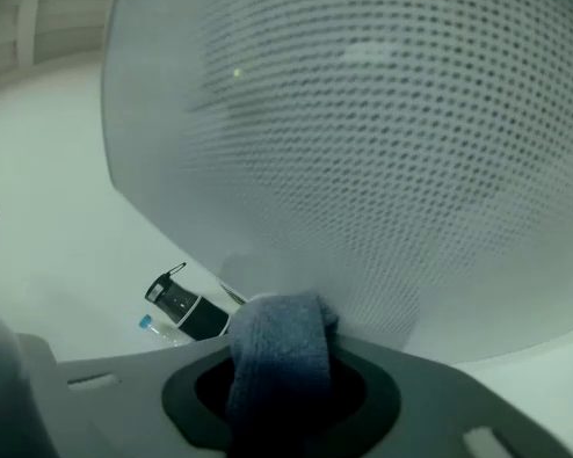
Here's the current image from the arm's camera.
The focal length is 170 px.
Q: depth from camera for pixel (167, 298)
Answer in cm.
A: 32.0 centimeters.
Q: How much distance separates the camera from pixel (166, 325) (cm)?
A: 33.0 centimeters.
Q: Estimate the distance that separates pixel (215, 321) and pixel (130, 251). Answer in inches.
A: 11.5 inches.
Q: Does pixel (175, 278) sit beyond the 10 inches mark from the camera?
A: Yes.
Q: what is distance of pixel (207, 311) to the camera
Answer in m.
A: 0.348 meters.
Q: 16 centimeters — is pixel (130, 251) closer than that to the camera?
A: No.
